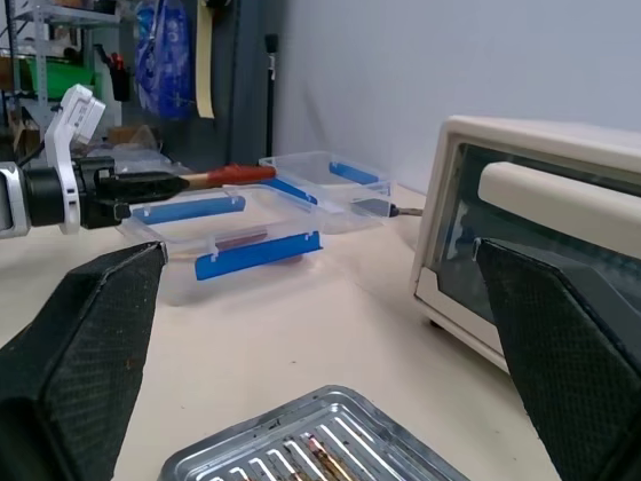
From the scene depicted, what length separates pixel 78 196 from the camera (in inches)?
14.94

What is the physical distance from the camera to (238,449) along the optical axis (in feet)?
0.86

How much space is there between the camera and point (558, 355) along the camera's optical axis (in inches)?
2.87

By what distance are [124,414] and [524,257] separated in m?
0.08

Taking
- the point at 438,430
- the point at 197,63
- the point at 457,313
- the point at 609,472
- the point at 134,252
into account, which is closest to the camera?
the point at 609,472

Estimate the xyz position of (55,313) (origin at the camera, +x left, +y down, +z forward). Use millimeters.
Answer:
(39, 11, 65)

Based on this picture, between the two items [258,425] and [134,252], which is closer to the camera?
[134,252]

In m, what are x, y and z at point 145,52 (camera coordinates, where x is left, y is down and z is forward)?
(0.383, -0.414, 0.960)

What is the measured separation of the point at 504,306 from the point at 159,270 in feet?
0.24

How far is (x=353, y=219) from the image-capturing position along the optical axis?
0.68 metres

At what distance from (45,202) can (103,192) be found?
49 millimetres

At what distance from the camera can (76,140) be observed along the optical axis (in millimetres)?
390

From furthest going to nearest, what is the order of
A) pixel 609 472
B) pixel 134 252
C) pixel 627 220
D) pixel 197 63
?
pixel 197 63
pixel 627 220
pixel 134 252
pixel 609 472

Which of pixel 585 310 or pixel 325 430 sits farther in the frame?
pixel 325 430

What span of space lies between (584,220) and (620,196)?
0.075 feet

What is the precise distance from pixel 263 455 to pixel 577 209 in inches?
9.13

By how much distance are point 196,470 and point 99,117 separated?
0.32 m

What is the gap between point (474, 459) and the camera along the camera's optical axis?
0.28 meters

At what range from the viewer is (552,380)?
0.244 ft

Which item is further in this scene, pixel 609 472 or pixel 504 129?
pixel 504 129

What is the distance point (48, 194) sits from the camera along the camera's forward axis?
36.8 centimetres

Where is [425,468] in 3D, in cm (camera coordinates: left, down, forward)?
(-6.1, 13.3, 26.6)

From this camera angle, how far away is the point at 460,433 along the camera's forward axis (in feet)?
1.00
